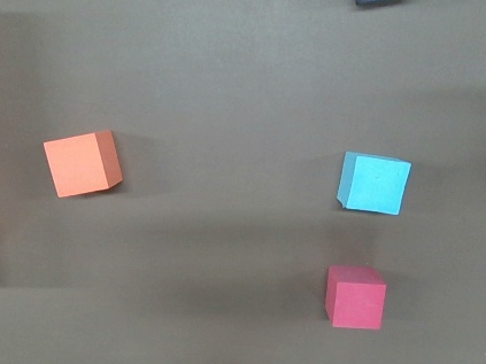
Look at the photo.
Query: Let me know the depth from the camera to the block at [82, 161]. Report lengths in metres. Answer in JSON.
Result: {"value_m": 0.487}
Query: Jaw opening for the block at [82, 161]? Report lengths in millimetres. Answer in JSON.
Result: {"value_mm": 76}
